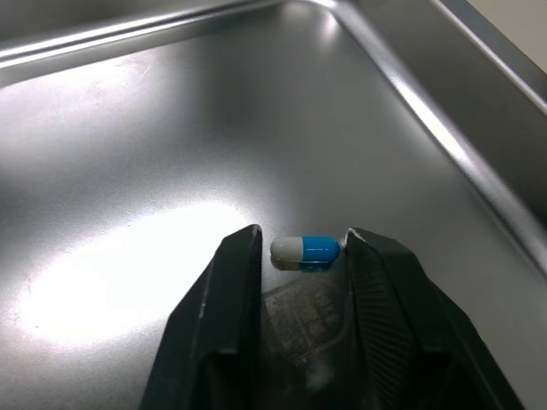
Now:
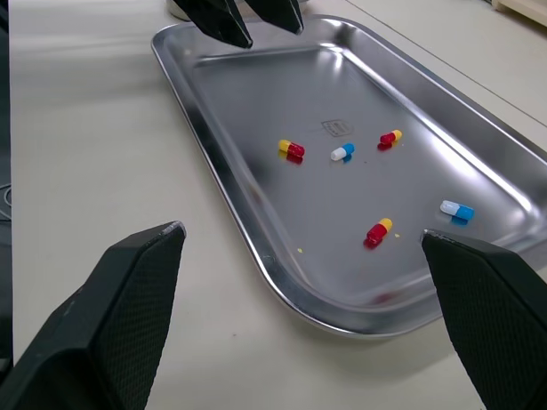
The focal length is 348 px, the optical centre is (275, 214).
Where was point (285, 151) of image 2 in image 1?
out of view
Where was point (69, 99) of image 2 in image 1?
out of view
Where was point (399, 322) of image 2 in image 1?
out of view
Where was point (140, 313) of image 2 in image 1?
on the gripper
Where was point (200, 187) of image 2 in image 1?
out of view
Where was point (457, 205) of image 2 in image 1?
out of view
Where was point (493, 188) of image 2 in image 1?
out of view
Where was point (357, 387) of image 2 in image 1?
out of view
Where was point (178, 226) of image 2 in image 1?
on the gripper
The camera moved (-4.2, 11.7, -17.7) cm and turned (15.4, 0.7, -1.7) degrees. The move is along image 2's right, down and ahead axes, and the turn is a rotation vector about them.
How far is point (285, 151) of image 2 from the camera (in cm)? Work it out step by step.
In image 1: out of view, so can't triangulate
Depth ≈ 23.5 cm
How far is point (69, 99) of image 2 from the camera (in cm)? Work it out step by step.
In image 1: out of view, so can't triangulate
Depth ≈ 24.9 cm
